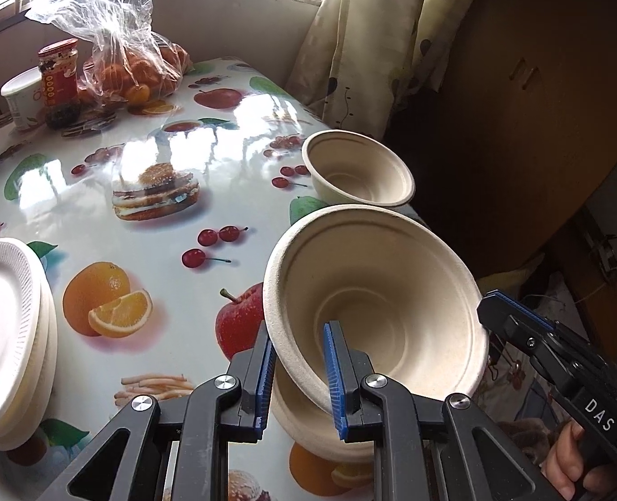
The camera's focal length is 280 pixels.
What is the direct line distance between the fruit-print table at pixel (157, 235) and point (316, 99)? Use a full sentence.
The fruit-print table at pixel (157, 235) and point (316, 99) are 666 mm apart.
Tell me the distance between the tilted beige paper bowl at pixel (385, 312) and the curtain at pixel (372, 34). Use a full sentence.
The straight-line distance between the tilted beige paper bowl at pixel (385, 312) and the curtain at pixel (372, 34) is 557 mm.
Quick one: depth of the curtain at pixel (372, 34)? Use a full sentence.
From where the picture was taken, the curtain at pixel (372, 34) is about 430 mm away.
